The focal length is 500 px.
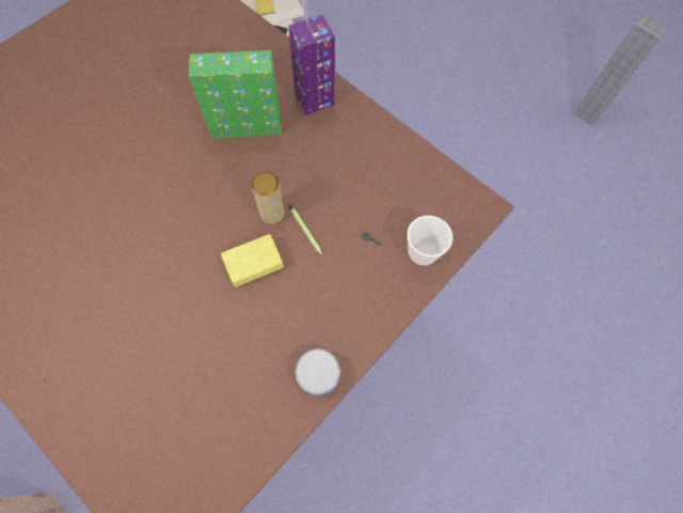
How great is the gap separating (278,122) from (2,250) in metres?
0.648

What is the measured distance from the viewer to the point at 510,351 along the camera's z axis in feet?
6.036

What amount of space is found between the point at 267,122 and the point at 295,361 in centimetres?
53.9

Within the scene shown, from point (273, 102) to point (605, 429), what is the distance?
1562mm

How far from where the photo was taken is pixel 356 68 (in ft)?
7.625

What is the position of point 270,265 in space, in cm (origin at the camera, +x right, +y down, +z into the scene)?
(-14.4, 1.8, 101.9)

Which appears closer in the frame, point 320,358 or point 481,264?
point 320,358

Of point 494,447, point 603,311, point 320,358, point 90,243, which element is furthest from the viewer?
point 603,311

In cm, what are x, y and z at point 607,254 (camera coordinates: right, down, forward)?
(105.9, -0.6, 199.4)

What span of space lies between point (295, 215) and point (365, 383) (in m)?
0.895

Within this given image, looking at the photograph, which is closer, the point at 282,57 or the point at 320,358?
the point at 320,358

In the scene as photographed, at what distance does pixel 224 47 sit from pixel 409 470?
1414 mm

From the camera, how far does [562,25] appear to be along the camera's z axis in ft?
8.049

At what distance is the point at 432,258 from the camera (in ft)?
3.281

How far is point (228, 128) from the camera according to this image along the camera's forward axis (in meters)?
1.149

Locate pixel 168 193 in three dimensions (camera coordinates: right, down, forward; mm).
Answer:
(-387, -139, 1119)

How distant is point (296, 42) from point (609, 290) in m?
1.561

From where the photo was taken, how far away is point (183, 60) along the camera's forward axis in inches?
49.76

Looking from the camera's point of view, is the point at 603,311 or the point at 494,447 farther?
the point at 603,311

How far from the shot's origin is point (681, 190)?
211.2cm

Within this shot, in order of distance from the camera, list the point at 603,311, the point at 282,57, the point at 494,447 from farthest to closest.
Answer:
the point at 603,311 > the point at 494,447 > the point at 282,57

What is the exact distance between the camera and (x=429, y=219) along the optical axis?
1026 mm

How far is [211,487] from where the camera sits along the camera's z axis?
2.943ft
